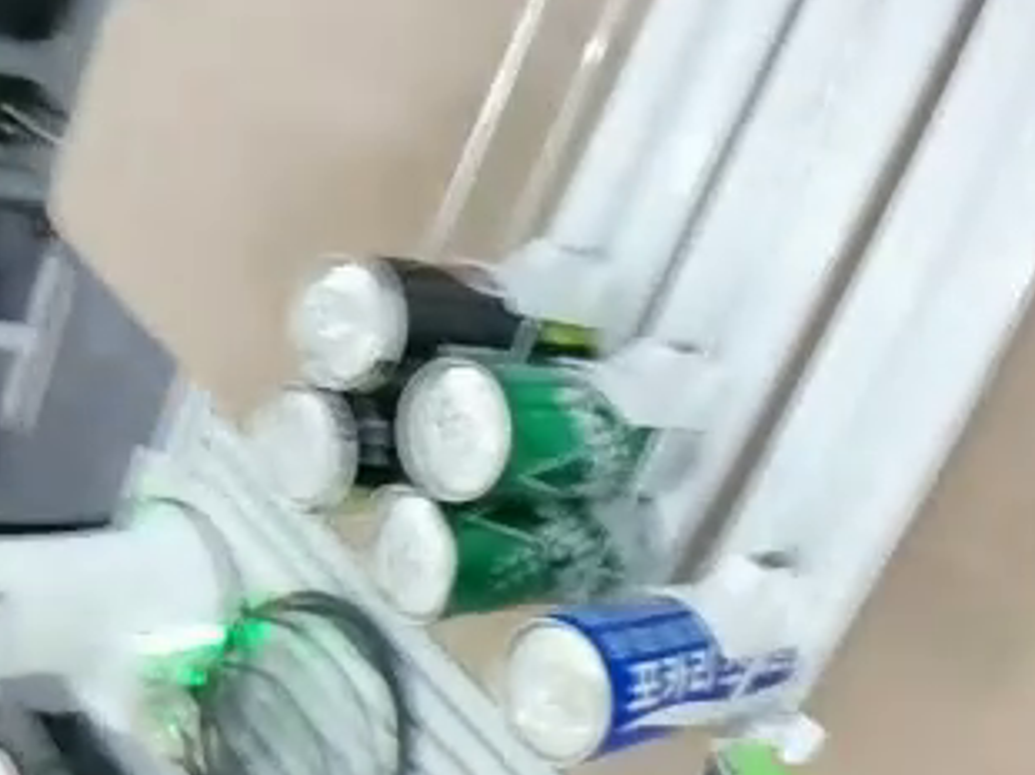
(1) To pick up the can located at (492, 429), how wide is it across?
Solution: It's about 5.0 cm across.
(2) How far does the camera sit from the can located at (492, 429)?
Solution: Close to 42.9 cm.
